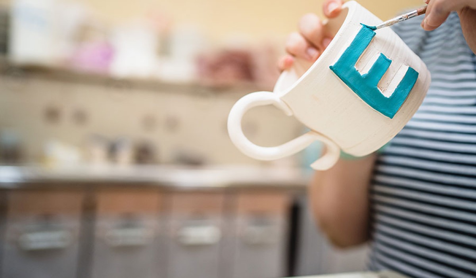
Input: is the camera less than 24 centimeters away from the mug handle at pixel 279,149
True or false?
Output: False
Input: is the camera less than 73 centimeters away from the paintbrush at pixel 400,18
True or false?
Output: True
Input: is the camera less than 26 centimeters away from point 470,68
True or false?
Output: False
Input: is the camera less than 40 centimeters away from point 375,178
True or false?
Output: False
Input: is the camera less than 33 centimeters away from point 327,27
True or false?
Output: False
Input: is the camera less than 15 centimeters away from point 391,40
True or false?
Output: False
